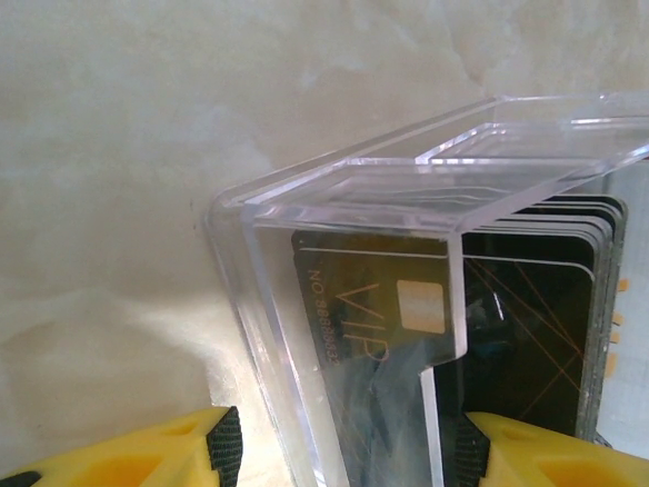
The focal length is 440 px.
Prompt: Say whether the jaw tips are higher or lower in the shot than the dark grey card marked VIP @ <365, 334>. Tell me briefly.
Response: The jaw tips are lower in the shot.

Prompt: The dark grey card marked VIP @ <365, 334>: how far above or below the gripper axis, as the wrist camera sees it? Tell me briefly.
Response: Should be 0.024 metres up.

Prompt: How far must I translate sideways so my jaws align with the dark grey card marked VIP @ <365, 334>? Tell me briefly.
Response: Maybe 0.003 metres to the right.

